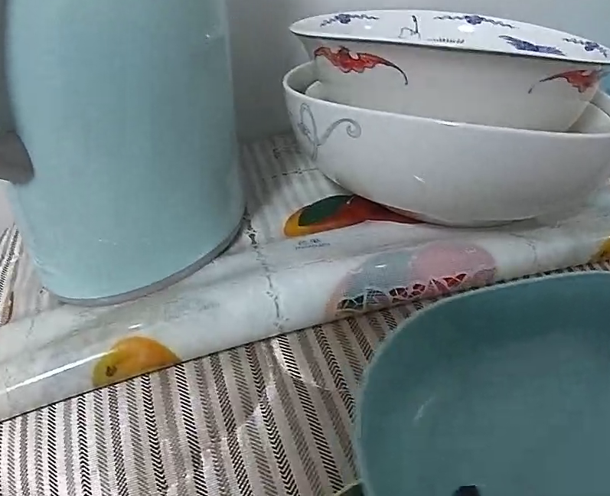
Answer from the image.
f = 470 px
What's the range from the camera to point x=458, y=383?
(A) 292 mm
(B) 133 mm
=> (B) 133 mm
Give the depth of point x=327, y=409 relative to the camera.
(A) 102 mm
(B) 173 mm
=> (B) 173 mm
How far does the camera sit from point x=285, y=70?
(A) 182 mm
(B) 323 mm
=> (B) 323 mm
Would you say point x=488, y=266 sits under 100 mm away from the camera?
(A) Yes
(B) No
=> (B) No
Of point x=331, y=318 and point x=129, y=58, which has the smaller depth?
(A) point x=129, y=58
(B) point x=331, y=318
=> (A) point x=129, y=58
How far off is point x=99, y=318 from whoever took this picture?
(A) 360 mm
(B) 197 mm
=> (B) 197 mm
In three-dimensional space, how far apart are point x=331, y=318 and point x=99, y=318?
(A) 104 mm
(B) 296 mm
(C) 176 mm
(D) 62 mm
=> (A) 104 mm
